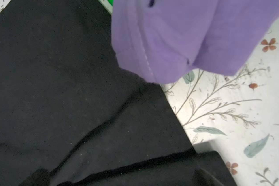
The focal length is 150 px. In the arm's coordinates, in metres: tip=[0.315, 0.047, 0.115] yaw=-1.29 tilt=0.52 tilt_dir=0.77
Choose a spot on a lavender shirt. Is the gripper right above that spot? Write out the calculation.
Lavender shirt: pixel (203, 13)
Spot straight below the gripper: (140, 132)
Gap right in the picture ≈ 0.044 m
Gap up in the picture ≈ 0.085 m
Picture right, in the arm's axes = (cos(yaw), sin(yaw)) = (cos(-1.29), sin(-1.29)) = (0.277, -0.961)
Picture up, in the arm's axes = (-sin(yaw), cos(yaw)) = (0.961, 0.277)
Move = gap right × picture right + gap up × picture up = 0.044 × (0.277, -0.961) + 0.085 × (0.961, 0.277) = (0.094, -0.019) m
Goal = tip + move = (0.315, 0.047) + (0.094, -0.019) = (0.409, 0.028) m
Distance to move = √(0.094² + (-0.019)²) = 0.096 m
Lined up (within 0.02 m)? 0.096 ≥ 0.02, so no
